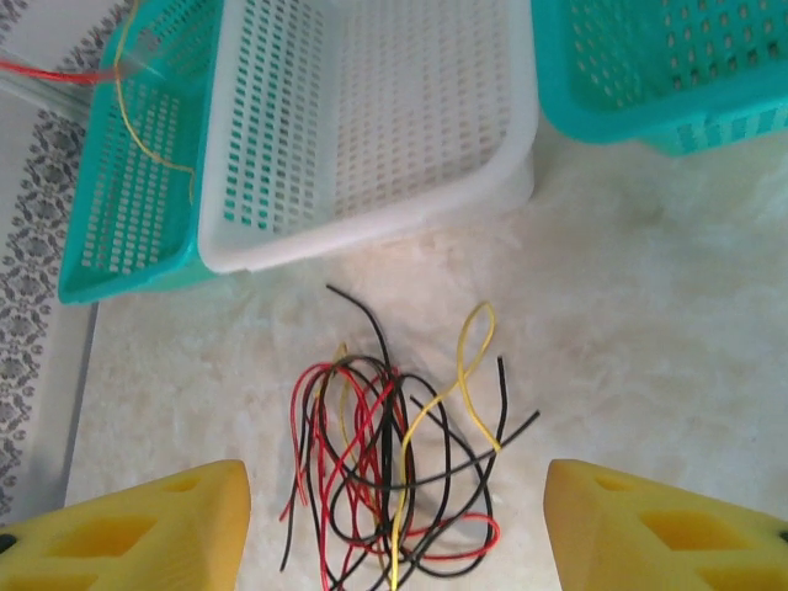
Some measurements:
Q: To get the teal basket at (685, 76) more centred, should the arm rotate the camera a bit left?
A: no
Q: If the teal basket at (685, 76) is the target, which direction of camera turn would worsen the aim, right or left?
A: left
